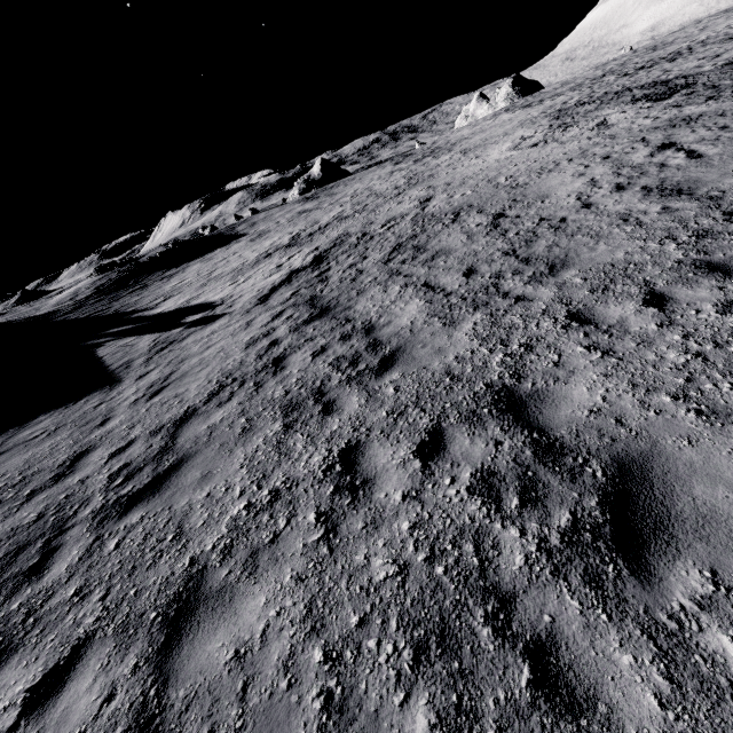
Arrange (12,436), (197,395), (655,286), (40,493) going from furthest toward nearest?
(12,436) → (197,395) → (40,493) → (655,286)

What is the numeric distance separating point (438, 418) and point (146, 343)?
515 inches

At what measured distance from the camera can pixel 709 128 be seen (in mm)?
11602

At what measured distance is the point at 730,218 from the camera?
661 cm

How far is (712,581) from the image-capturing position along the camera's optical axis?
2455 mm

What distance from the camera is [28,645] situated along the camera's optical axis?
3648mm

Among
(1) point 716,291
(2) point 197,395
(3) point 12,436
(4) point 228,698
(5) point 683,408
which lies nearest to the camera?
(4) point 228,698

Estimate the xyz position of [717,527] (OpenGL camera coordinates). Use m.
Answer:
(2.61, -1.20, -2.72)

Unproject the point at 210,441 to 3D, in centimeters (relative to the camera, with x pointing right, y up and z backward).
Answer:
(-256, -123, -600)

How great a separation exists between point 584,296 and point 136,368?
11.9 metres

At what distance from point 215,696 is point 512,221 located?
12087mm

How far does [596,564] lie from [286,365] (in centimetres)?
620

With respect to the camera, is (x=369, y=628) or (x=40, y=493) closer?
(x=369, y=628)

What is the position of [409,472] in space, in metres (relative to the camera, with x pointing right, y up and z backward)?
(0.48, -1.18, -4.08)

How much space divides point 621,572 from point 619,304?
434 cm

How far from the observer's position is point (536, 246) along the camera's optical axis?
345 inches

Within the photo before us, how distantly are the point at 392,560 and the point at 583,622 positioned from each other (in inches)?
57.4

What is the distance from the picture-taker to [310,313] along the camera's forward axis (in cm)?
1043

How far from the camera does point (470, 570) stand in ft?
9.75

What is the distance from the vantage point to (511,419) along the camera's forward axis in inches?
171

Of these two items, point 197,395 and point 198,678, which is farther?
point 197,395

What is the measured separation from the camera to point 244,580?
353 centimetres

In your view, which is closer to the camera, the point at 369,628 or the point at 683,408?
the point at 369,628
